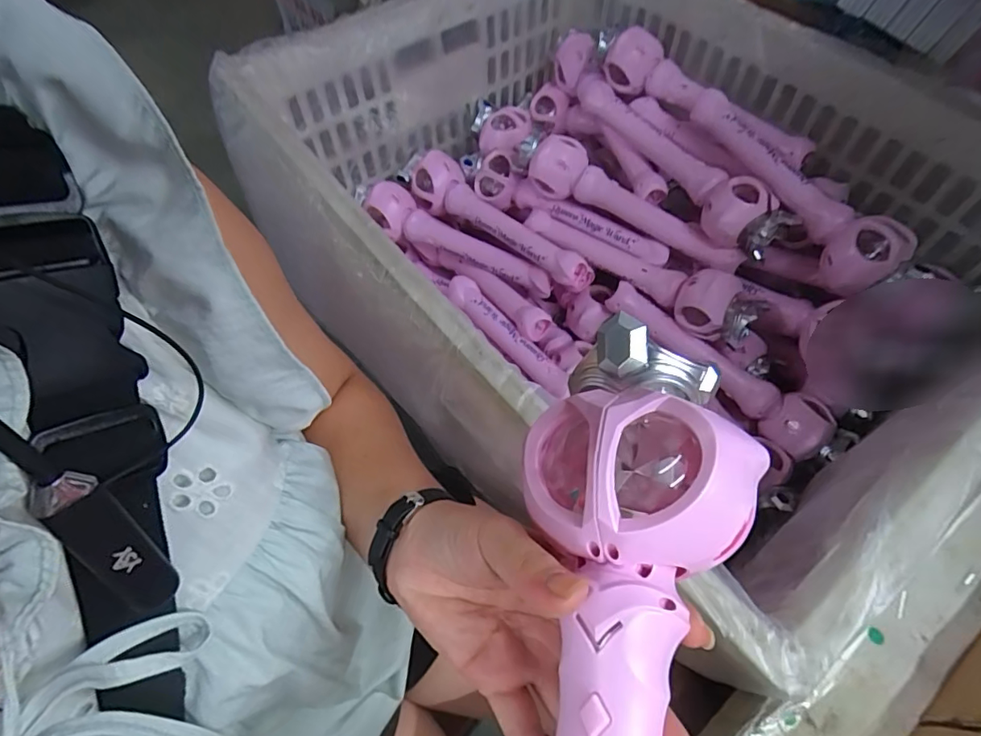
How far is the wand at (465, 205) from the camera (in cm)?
80.8
